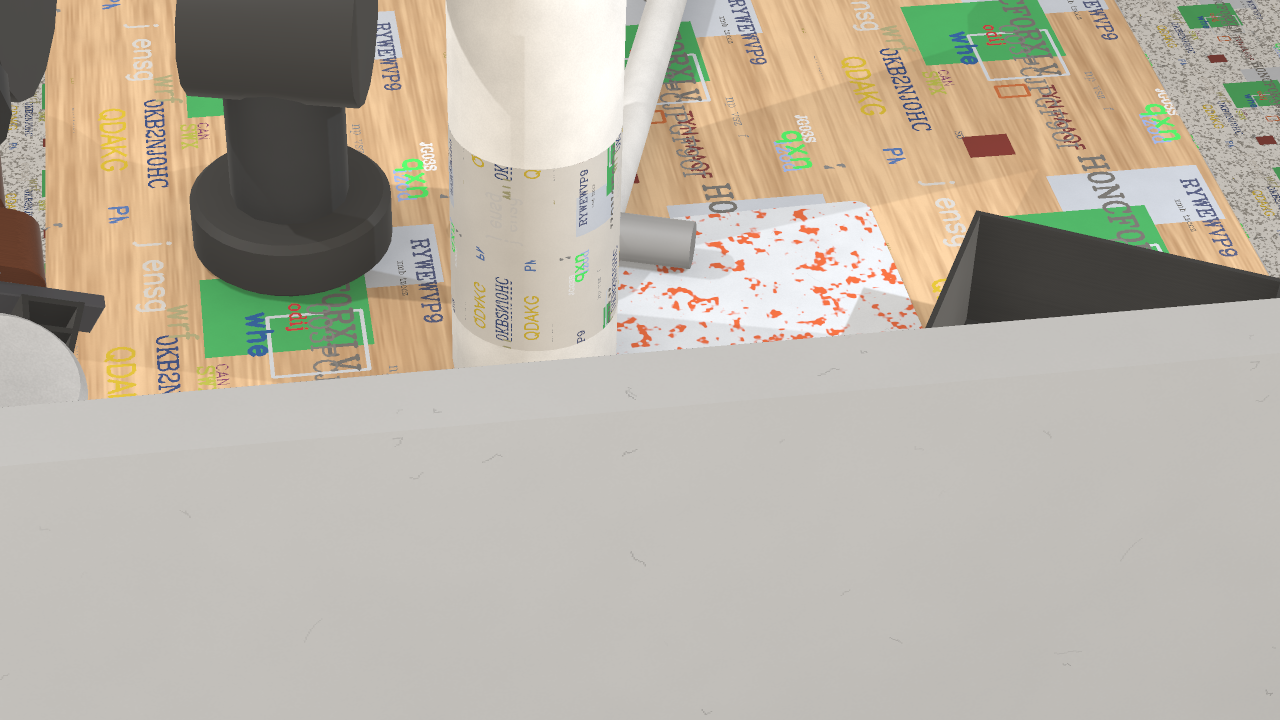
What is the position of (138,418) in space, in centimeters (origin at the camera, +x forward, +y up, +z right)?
(60.7, -1.3, -11.2)

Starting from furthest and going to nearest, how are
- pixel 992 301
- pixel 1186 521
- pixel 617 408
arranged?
pixel 992 301 → pixel 1186 521 → pixel 617 408

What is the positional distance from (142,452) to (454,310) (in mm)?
831

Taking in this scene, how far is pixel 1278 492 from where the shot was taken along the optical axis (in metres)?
0.667

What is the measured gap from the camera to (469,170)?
1.350 m

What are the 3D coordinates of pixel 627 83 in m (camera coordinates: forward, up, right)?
(1.628, 0.166, -0.007)

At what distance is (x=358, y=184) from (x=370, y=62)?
81mm

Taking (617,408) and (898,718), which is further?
(898,718)

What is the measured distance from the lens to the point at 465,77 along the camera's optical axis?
51.85 inches

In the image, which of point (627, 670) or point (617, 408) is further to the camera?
point (627, 670)

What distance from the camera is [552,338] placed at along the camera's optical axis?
1.403 m

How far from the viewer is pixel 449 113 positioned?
1351 mm

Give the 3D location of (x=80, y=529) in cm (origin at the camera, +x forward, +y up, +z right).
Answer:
(60.9, -3.8, -12.5)

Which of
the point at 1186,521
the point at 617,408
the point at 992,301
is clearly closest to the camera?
the point at 617,408

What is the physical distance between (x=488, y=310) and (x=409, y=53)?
34.4cm

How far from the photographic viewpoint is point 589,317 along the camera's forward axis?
4.614ft

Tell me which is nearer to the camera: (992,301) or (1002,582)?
(1002,582)

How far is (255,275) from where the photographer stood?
1.489m

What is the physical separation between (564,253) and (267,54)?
0.192 meters

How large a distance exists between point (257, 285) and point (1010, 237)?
0.411 m

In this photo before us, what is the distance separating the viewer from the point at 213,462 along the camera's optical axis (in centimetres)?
60.3

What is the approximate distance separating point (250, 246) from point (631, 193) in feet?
0.769

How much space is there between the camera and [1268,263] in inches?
118.19
